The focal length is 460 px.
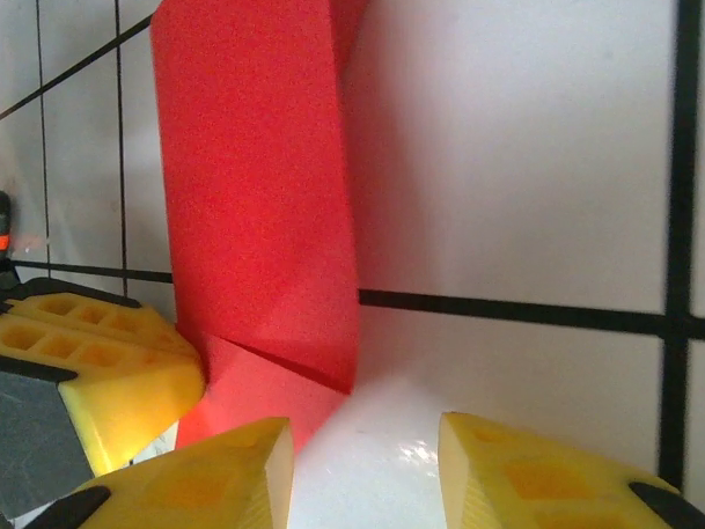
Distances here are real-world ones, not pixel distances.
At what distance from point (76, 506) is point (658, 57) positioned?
10.9 centimetres

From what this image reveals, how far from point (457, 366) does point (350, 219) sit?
1.63 inches

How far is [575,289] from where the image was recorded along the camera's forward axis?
0.08 meters

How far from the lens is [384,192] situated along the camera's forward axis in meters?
0.11

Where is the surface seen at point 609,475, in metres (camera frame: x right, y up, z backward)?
(0.036, -0.030, -0.063)

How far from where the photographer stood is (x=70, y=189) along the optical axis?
0.24 metres

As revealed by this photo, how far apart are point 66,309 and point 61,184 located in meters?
0.12

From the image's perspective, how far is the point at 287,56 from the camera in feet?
0.37

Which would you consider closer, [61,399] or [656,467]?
[656,467]

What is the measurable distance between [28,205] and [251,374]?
0.24m

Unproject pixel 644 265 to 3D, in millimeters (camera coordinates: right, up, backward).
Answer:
(49, 0, -76)

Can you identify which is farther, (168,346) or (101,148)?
(101,148)

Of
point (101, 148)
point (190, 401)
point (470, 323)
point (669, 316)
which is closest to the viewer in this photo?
point (669, 316)

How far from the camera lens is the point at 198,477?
7.1 centimetres

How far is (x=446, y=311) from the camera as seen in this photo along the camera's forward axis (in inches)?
3.95

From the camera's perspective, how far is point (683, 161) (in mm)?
72

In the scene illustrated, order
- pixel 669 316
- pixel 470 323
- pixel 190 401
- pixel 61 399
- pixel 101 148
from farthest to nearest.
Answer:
pixel 101 148, pixel 190 401, pixel 61 399, pixel 470 323, pixel 669 316

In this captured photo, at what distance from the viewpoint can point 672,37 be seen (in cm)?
7.2

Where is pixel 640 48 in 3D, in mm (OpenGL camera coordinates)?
(48, 36, -75)

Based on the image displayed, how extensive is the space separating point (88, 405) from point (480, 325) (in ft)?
0.35

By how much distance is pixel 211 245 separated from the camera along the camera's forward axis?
0.473 ft

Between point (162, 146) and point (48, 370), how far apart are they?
0.265ft

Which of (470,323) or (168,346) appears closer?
(470,323)
